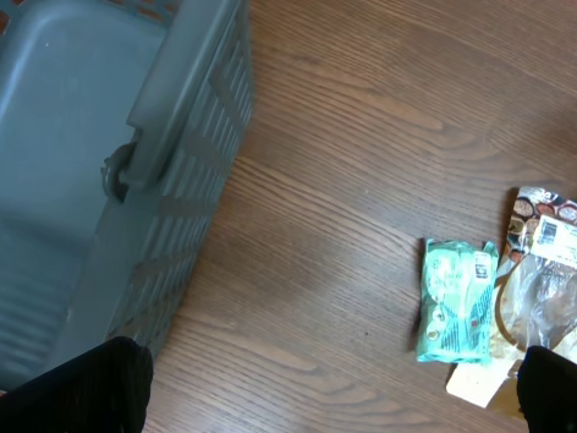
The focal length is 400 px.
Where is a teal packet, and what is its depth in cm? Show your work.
Location: (460, 267)
Opposite edges: (452, 362), (461, 243)
Size in the image = √((461 - 452)² + (362 - 243)²) = 119 px
Physical size ≈ 11.5 cm
Distance from the camera = focal length · physical size / size in the image = 400 · 11.5 / 119 = 38.7 cm
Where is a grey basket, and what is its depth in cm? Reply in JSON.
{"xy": [77, 77], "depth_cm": 38.1}
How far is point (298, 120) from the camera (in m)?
0.409
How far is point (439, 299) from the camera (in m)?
0.387
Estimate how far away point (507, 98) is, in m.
0.419
